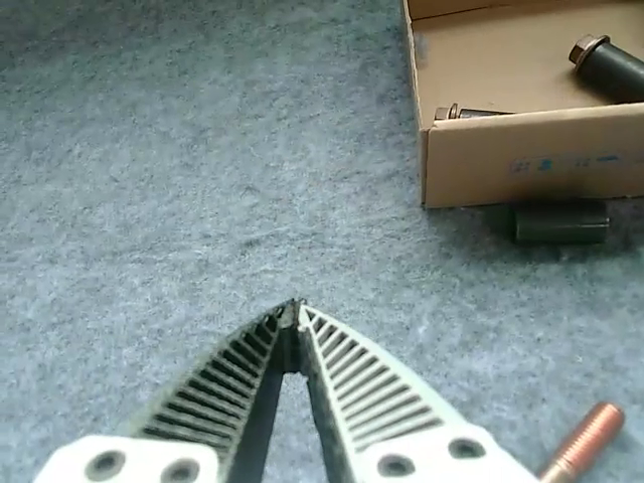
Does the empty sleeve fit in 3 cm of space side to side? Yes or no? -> yes
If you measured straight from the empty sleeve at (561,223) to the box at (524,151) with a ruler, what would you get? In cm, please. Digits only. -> 3.2
